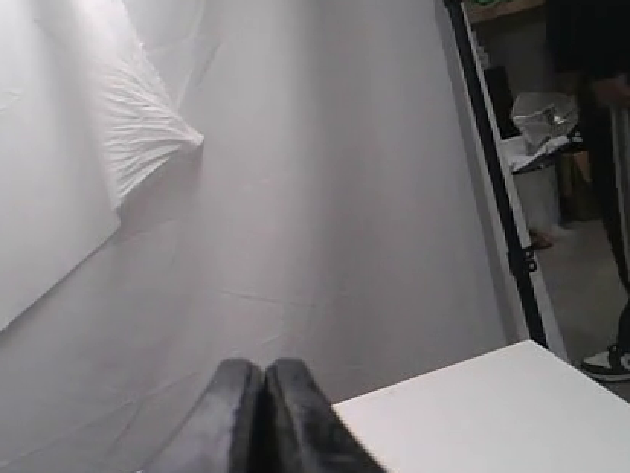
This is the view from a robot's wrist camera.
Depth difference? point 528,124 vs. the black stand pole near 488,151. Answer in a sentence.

The distance from the camera to point 528,124 minus the distance to the black stand pole near 488,151 comes out to 314.1 cm.

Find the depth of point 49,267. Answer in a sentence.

In this image, the depth of point 49,267 is roughly 114.1 cm.

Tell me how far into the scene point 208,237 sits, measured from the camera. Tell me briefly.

Point 208,237 has a depth from the camera of 120.9 cm.

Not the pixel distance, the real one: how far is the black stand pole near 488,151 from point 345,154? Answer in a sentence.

The black stand pole near 488,151 and point 345,154 sit about 24.2 cm from each other.

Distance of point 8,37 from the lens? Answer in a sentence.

The distance between the camera and point 8,37 comes out to 109.5 cm.

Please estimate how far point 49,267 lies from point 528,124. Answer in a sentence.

In the real scene, point 49,267 and point 528,124 are separated by 373.2 cm, point to point.

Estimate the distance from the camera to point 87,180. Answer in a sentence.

Seen from the camera, point 87,180 lies at a depth of 114.2 cm.

